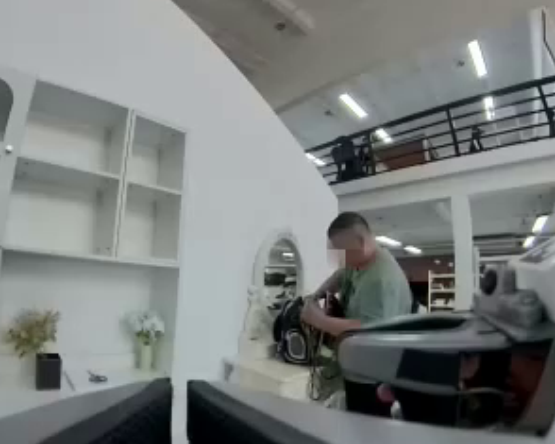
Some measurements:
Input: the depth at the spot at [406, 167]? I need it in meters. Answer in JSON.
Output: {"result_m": 4.734}
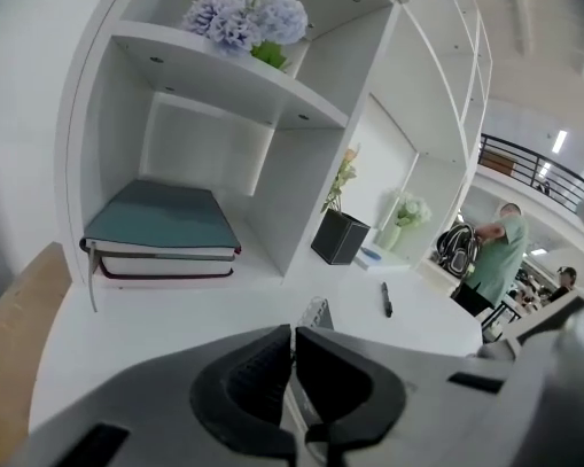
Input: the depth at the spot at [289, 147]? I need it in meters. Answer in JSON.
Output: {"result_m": 0.301}
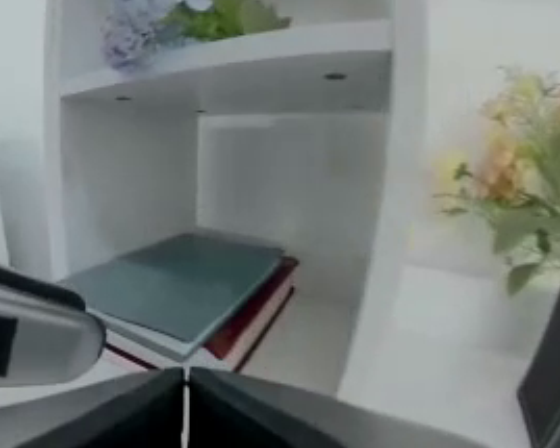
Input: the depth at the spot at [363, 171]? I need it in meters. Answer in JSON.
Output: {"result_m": 0.383}
